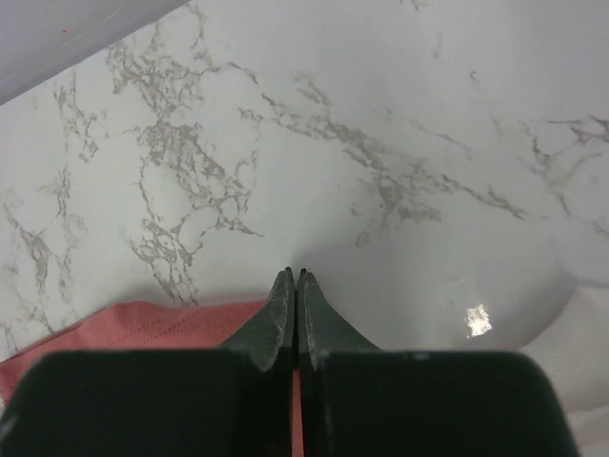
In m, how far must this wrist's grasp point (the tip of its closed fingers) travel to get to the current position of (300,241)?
0.017

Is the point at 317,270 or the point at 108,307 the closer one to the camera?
the point at 317,270

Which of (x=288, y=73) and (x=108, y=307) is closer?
(x=288, y=73)

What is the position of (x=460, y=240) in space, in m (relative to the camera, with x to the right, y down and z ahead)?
(0.058, 0.004, 0.137)

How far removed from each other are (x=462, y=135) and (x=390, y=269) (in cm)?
5.7

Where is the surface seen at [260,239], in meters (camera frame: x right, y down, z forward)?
(-0.018, 0.004, 0.159)

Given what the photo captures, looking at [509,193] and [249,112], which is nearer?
[509,193]

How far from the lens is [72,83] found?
187 millimetres

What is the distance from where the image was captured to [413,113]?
0.461 feet

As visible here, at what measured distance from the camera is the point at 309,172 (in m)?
0.152

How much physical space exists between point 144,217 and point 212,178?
0.133ft

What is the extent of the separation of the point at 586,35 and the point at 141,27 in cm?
18.2

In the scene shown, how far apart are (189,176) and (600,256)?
0.162m

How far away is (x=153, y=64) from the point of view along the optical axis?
17.3 centimetres

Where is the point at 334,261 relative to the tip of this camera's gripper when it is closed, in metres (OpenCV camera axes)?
(0.015, -0.008, 0.001)

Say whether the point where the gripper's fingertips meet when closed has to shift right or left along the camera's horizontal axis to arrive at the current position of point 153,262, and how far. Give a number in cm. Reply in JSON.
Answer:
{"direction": "left", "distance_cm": 6.8}

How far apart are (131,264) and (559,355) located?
17.5 cm

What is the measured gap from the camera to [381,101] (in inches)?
5.66

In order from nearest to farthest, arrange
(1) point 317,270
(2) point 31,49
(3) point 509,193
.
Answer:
1. (3) point 509,193
2. (1) point 317,270
3. (2) point 31,49

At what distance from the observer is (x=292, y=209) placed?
0.155 metres

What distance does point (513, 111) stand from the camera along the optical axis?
0.430ft

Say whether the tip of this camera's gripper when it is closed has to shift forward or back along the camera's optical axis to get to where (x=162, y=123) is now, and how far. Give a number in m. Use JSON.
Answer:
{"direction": "forward", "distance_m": 0.023}

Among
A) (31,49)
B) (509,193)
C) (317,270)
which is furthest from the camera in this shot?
(31,49)

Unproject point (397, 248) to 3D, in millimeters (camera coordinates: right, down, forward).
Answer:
(36, 8, 143)

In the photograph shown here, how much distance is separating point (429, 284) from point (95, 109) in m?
0.176

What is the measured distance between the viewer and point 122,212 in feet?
0.589

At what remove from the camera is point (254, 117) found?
0.159 m
